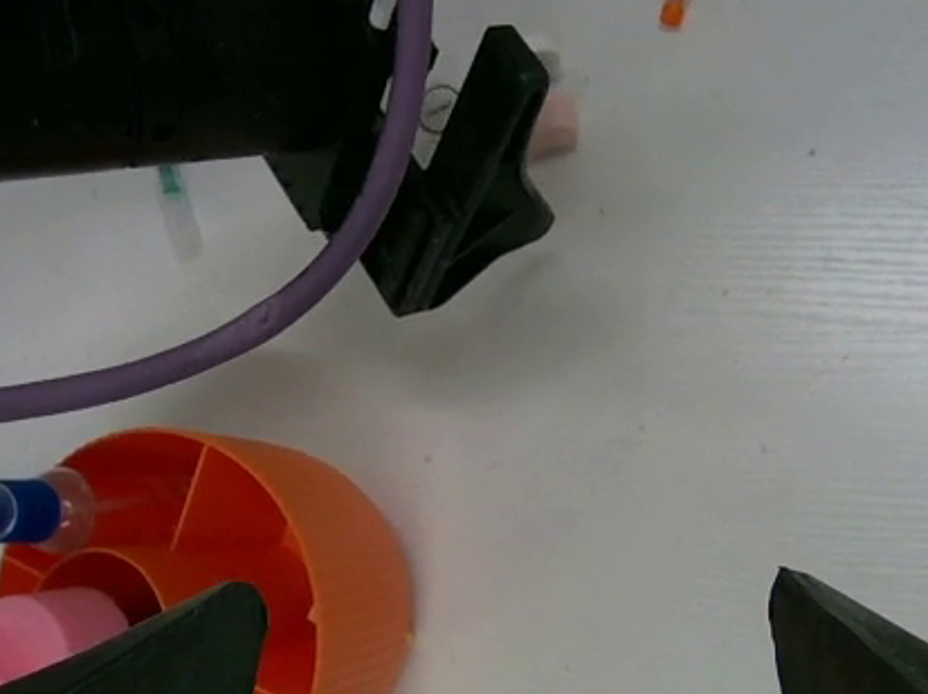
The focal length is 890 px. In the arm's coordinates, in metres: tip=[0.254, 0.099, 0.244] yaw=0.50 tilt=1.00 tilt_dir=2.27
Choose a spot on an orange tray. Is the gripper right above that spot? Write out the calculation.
Orange tray: at (243, 508)
Where the gripper would land: (698, 576)
Gap right in the image ≈ -0.169 m
Gap up in the image ≈ 0.029 m
Image right, in the arm's axes = (cos(yaw), sin(yaw)) = (cos(0.50), sin(0.50)) = (0.878, 0.479)
Image up, in the arm's axes = (-sin(yaw), cos(yaw)) = (-0.479, 0.878)
Move = gap right × image right + gap up × image up = -0.169 × (0.878, 0.479) + 0.029 × (-0.479, 0.878) = (-0.162, -0.055) m
Goal = tip + move = (0.254, 0.099) + (-0.162, -0.055) = (0.092, 0.044) m
Length of the move = √((-0.162)² + (-0.055)²) = 0.171 m
Lined up (within 0.02 m)? 0.171 ≥ 0.02, so no
